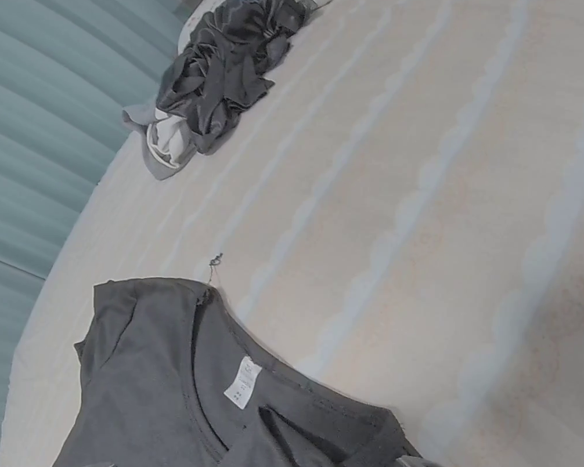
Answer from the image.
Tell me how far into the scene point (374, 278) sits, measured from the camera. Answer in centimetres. I'd say 16.7 cm.
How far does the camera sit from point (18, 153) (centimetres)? It's about 109.9 cm away.
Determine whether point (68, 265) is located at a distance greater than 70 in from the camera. no
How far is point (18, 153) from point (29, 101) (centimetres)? Looks like 25.1 cm.
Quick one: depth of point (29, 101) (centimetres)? 107.4 cm from the camera.
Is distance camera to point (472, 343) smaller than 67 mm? no
